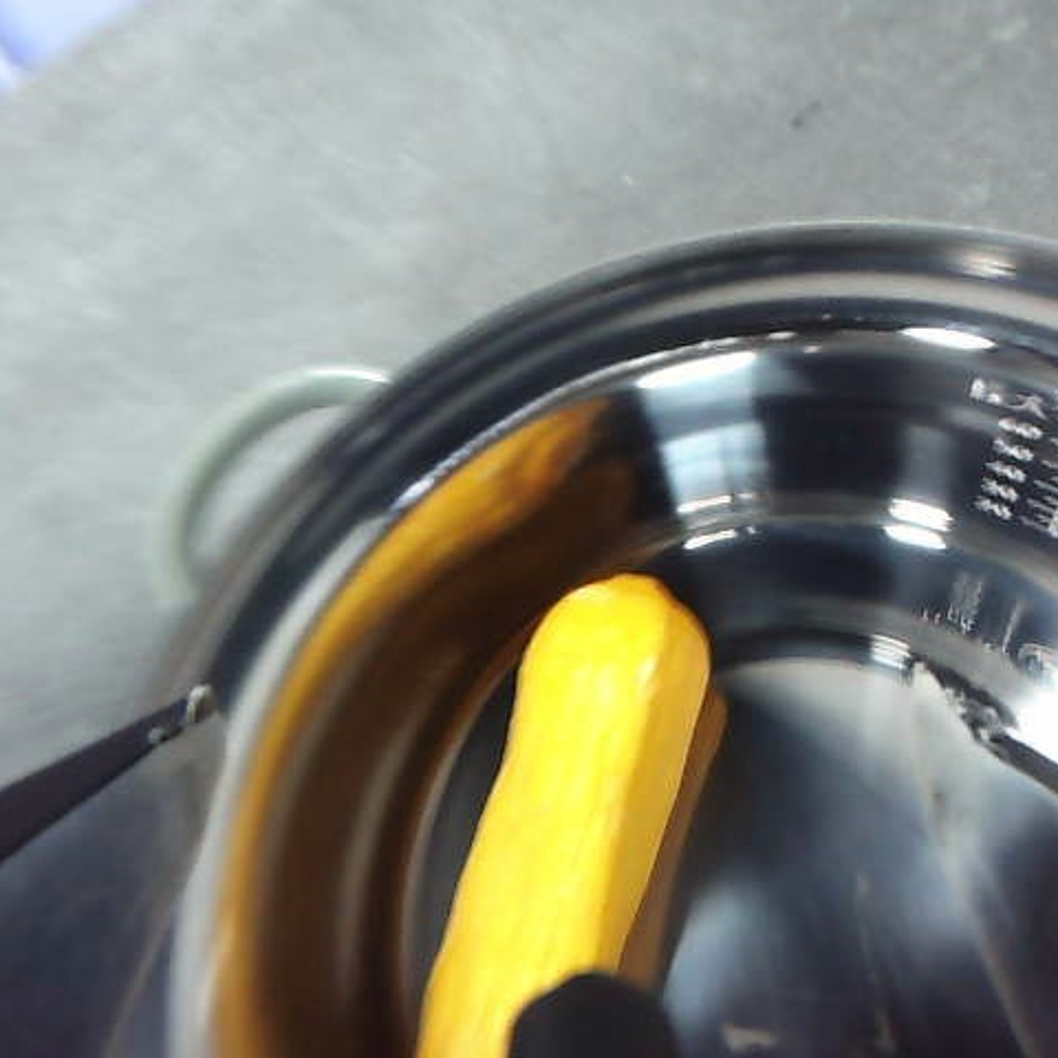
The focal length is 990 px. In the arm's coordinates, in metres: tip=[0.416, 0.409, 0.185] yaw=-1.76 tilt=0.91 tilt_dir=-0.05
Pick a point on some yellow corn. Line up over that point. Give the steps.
Yellow corn: pixel (591, 796)
Spot straight below the gripper: (646, 862)
Gap right in the image ≈ -0.009 m
Gap up in the image ≈ 0.011 m
Image right, in the arm's axes = (cos(yaw), sin(yaw)) = (cos(-1.76), sin(-1.76)) = (-0.188, -0.982)
Image up, in the arm's axes = (-sin(yaw), cos(yaw)) = (0.982, -0.188)
Move = gap right · image right + gap up · image up = -0.009 · (-0.188, -0.982) + 0.011 · (0.982, -0.188) = (0.012, 0.007) m
Goal = tip + move = (0.416, 0.409) + (0.012, 0.007) = (0.428, 0.416) m
Length of the move = √(0.012² + 0.007²) = 0.014 m
Lined up before the move (within 0.02 m)? 0.014 < 0.02, so yes
